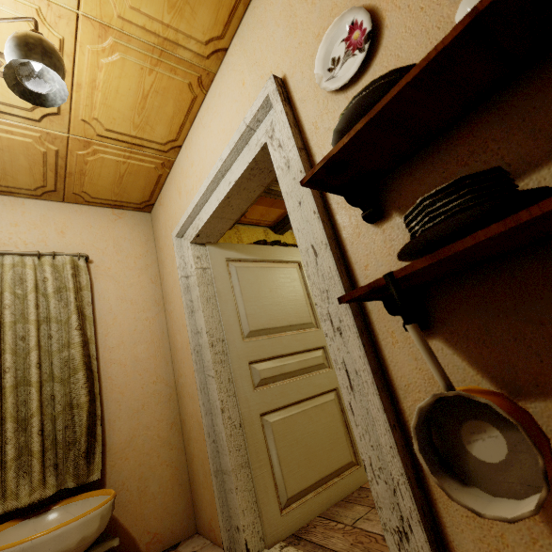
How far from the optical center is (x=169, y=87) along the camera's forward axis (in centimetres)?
201

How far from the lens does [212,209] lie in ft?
6.73

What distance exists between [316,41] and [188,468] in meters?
2.96

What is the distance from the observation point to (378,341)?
1060 mm

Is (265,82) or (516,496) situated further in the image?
(265,82)

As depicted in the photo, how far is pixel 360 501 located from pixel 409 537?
1.44m

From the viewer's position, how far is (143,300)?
2.79 meters

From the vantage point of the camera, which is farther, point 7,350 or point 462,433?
point 7,350

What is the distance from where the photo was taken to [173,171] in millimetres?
2655

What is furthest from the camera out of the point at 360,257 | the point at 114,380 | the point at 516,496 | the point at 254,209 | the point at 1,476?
the point at 254,209

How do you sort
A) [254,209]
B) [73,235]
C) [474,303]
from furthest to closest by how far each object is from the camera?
[254,209], [73,235], [474,303]

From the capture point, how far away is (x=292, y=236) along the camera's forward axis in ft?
14.4

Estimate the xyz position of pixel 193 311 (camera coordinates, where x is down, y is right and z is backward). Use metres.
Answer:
(0.28, -0.64, -2.30)

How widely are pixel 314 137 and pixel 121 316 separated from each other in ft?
7.34

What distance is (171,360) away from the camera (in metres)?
2.72

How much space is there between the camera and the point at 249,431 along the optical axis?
200 centimetres

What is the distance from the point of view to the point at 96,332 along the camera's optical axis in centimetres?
247

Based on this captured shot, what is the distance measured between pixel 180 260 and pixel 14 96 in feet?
4.56

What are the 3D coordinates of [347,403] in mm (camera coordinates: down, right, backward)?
(495, 275, -1155)

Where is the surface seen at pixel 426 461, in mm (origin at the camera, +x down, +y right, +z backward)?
(435, 352, -702)

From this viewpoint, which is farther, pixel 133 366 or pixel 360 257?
pixel 133 366

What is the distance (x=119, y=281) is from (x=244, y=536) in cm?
219

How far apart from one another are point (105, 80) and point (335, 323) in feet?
6.59
